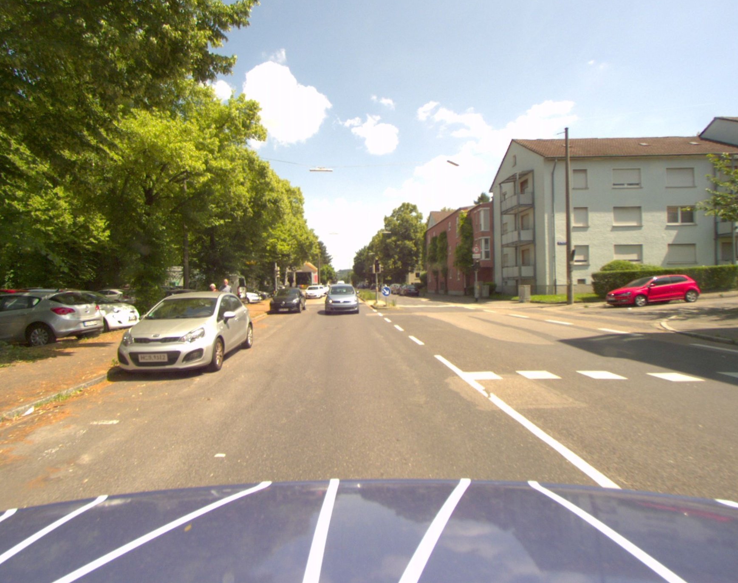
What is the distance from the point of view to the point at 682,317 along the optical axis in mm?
15452

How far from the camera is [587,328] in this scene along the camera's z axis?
1374 cm

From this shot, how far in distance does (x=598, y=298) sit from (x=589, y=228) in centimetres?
809

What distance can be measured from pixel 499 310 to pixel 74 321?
1904 centimetres

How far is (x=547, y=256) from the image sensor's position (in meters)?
29.1

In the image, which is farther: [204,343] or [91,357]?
[91,357]

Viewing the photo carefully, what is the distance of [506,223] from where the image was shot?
117 ft

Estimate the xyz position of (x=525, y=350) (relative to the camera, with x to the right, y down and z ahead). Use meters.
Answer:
(3.62, 1.38, 9.48)

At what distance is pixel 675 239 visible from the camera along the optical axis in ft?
98.4

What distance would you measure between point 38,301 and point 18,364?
260cm

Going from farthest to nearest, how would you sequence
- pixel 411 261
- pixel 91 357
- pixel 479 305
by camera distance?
pixel 411 261 → pixel 479 305 → pixel 91 357

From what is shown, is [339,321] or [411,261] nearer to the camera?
[339,321]

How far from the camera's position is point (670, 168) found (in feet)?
98.5

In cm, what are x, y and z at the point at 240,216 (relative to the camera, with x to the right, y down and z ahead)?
(-803, -463, 2323)

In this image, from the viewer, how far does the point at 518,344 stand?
10.2 meters

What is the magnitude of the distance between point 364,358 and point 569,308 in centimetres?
1742

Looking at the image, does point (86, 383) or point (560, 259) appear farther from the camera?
point (560, 259)

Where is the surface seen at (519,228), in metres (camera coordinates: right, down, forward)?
(11.19, -4.77, 30.32)

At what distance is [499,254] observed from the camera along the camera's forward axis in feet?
122

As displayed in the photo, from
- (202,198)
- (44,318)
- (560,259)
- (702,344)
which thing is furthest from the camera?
(560,259)

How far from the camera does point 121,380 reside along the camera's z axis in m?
6.23

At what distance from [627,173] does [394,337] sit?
89.4 feet

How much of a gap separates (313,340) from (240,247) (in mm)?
16890
